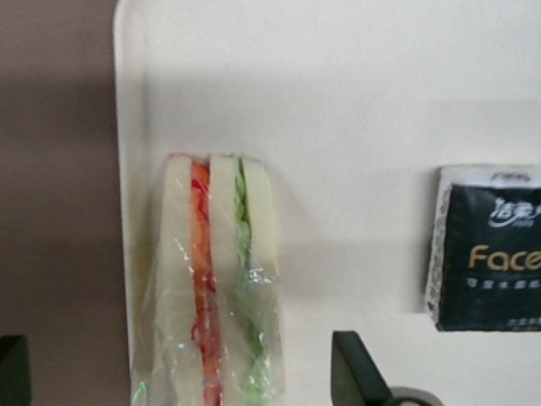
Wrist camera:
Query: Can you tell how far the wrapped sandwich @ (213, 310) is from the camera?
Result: 21.0 cm
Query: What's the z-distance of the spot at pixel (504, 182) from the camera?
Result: 22.7 cm
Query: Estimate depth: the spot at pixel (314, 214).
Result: 25.6 cm
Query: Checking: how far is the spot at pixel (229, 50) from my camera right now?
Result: 22.8 cm
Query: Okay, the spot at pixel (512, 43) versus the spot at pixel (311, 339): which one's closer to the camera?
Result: the spot at pixel (512, 43)
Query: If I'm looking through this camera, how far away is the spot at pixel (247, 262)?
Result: 22.6 cm
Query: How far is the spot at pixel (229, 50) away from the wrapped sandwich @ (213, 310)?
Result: 11.3 cm
